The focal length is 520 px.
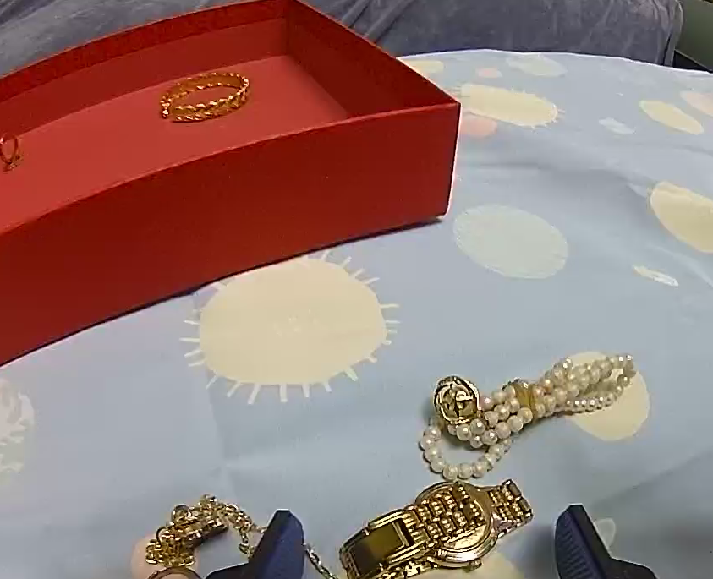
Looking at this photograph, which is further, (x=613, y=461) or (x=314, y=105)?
(x=314, y=105)

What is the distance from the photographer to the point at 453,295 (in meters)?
0.179

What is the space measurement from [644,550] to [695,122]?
13.82 inches

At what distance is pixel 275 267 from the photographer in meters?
0.189

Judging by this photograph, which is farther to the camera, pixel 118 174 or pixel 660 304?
pixel 118 174

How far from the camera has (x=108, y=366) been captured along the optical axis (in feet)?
0.516

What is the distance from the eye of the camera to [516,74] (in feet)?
1.173

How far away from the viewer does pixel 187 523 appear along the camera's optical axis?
0.118 meters

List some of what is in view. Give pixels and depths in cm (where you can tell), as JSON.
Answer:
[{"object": "red box", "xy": [160, 245], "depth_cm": 16.3}, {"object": "gold watch", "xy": [439, 538], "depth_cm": 11.3}, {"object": "gold bangle", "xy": [206, 97]}, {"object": "table", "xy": [600, 228], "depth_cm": 21.3}]

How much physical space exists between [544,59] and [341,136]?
0.309 metres

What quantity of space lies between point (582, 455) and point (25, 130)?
385mm

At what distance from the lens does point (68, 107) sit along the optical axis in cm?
31.4

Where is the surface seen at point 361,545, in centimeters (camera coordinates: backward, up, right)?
(-11.2, -5.9, 0.0)

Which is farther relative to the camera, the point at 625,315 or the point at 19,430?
the point at 625,315

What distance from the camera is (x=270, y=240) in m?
0.182

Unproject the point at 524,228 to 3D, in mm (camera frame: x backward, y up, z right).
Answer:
(-210, 27, 69)

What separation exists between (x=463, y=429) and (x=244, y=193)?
9.9 centimetres

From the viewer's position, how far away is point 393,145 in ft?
0.571
